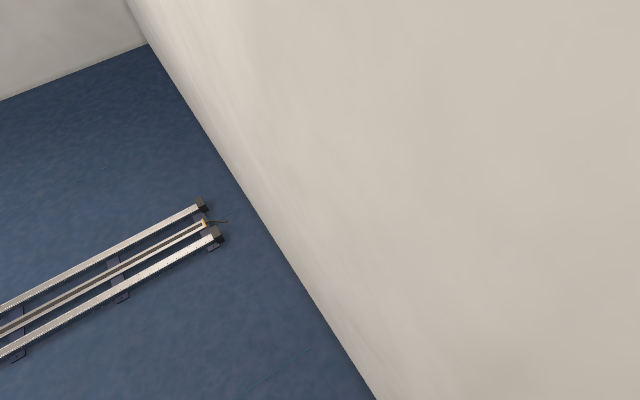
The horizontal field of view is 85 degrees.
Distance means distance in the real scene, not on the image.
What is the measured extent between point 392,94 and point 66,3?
11.176 feet

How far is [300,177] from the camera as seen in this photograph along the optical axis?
55.1 centimetres

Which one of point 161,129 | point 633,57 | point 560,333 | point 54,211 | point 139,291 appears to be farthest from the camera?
point 161,129

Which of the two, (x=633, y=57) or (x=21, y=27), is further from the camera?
(x=21, y=27)

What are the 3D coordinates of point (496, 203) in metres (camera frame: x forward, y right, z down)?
(0.185, 0.093, 0.002)

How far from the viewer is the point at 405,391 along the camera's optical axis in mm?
674

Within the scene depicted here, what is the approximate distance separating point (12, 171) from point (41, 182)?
292 millimetres

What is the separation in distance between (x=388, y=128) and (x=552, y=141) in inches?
4.60

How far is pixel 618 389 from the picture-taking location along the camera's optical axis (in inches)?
6.89

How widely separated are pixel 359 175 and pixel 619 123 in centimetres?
22.6

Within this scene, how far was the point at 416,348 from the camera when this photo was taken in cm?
45.8

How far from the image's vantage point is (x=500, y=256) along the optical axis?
205 mm

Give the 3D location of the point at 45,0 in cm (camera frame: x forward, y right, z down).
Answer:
(256.2, -200.3, -145.5)

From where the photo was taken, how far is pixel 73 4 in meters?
2.659

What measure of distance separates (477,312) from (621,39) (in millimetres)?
210

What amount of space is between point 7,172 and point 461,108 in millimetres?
2915

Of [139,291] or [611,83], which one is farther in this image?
[139,291]

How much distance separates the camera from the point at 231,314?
146.8 centimetres

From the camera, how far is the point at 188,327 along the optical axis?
1457mm

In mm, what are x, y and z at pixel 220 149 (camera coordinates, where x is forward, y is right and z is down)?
(1817, -515, -261)

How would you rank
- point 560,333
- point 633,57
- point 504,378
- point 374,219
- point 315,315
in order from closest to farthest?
point 633,57 < point 560,333 < point 504,378 < point 374,219 < point 315,315

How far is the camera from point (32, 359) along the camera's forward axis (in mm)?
1458

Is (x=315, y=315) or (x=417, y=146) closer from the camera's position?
(x=417, y=146)
